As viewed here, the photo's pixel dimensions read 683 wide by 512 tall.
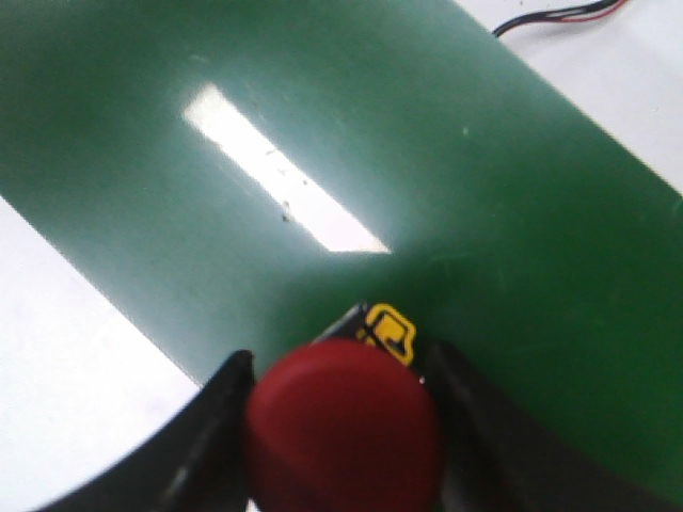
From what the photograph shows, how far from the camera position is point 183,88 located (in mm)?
179

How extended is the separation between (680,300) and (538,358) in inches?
1.83

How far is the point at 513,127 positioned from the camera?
0.169 meters

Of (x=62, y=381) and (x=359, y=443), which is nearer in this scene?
(x=359, y=443)

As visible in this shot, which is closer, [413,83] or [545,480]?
[545,480]

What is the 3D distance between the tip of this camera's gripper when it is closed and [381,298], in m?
0.057

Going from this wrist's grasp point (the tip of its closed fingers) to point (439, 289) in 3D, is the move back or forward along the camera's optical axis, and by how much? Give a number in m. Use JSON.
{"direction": "forward", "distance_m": 0.053}

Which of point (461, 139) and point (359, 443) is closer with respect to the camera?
point (359, 443)

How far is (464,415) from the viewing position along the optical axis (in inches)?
3.35

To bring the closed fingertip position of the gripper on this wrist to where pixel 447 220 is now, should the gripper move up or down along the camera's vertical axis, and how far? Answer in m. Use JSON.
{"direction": "up", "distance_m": 0.039}

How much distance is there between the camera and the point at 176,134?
179mm

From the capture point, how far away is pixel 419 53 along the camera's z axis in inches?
6.81

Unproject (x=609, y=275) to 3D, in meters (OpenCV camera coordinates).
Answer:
(0.085, 0.010, 0.165)

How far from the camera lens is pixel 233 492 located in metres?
0.070

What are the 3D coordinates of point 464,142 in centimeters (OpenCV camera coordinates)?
(4.1, -3.3, 17.1)

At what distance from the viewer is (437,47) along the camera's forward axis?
0.173 metres

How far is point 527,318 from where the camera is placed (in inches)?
6.55

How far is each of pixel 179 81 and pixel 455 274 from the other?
113mm

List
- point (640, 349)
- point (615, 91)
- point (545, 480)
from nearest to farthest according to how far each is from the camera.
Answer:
point (545, 480)
point (640, 349)
point (615, 91)

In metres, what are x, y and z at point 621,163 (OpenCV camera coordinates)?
(0.089, -0.025, 0.166)

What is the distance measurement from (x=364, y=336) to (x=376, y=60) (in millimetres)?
92

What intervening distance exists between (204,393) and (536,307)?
0.114 m

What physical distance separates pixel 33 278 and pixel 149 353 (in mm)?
67

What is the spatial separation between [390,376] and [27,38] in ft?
0.574

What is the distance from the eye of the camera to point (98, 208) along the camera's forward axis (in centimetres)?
18.0

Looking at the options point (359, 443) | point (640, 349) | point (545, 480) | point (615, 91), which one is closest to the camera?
point (545, 480)

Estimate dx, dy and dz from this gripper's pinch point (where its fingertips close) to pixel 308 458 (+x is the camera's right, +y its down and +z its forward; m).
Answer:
(-0.008, 0.005, -0.026)
